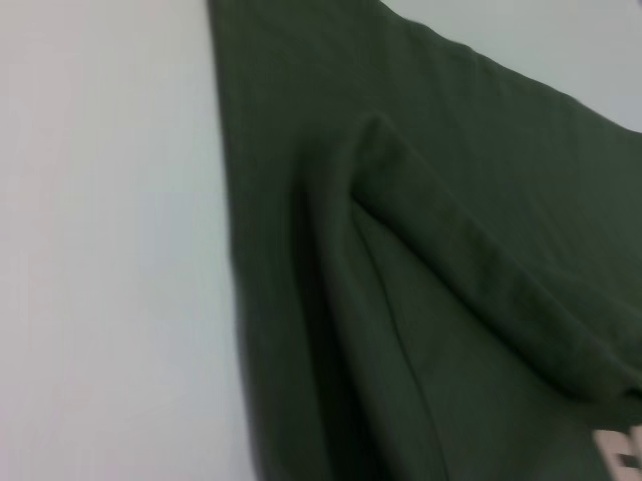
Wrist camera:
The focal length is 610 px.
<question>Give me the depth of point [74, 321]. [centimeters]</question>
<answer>20.0</answer>
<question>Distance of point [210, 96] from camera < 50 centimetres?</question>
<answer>yep</answer>
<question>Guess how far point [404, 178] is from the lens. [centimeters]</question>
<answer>34.2</answer>
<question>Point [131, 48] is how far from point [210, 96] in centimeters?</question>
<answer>4.0</answer>
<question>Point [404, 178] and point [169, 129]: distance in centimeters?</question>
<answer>13.8</answer>
